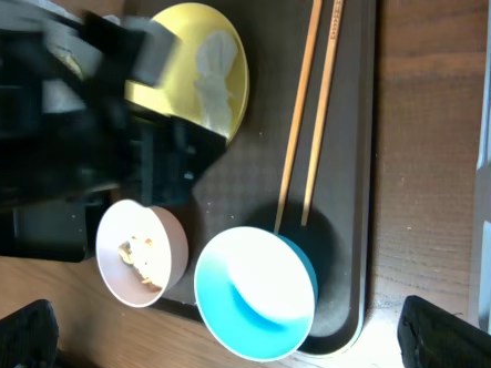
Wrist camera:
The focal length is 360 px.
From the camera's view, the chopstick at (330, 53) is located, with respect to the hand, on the right.
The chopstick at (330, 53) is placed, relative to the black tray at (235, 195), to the right in this shot.
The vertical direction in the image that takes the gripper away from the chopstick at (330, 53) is down.
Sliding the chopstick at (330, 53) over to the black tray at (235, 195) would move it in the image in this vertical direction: down.
